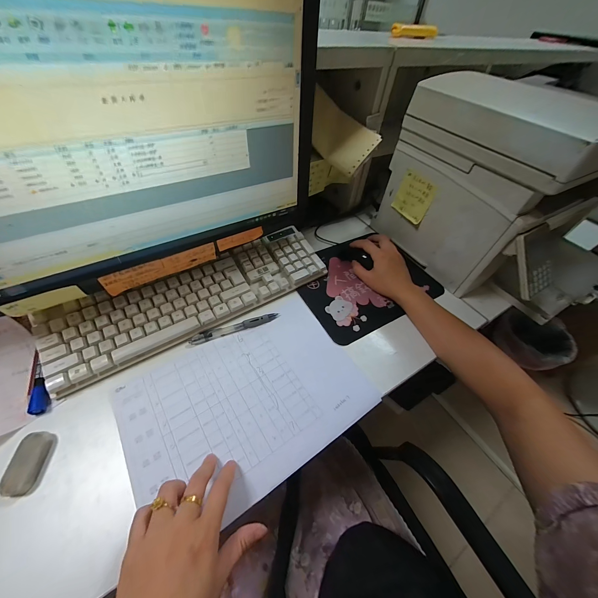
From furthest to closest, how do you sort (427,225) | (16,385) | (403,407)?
(403,407) > (427,225) > (16,385)

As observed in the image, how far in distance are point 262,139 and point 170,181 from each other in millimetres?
132

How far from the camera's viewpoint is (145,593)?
7.34 inches

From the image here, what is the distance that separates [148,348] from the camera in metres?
0.35

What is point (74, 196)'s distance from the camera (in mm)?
268

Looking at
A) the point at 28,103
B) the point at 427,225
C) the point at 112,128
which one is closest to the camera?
the point at 28,103

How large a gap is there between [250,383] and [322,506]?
0.828 feet

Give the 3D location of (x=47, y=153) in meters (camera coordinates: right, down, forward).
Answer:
(-0.235, -0.136, 0.238)

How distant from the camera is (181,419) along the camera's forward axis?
31.6 centimetres

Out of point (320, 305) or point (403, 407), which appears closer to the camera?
point (320, 305)

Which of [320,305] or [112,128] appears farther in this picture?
[320,305]

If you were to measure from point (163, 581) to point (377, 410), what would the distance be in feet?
3.11

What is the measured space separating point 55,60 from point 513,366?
1.859 ft

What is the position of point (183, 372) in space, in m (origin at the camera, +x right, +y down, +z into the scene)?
(-0.160, 0.101, 0.353)

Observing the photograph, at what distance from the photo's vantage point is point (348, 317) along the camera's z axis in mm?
430

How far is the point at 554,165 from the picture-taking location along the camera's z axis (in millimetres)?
294

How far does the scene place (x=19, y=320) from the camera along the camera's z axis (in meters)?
0.34

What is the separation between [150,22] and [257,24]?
10.1cm

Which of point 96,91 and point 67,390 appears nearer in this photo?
point 96,91

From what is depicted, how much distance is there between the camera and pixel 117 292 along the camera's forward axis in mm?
352

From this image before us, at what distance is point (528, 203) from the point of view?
0.34 meters

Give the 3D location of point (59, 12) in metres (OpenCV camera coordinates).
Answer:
(-0.183, -0.219, 0.195)

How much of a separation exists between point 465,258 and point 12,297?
24.60 inches
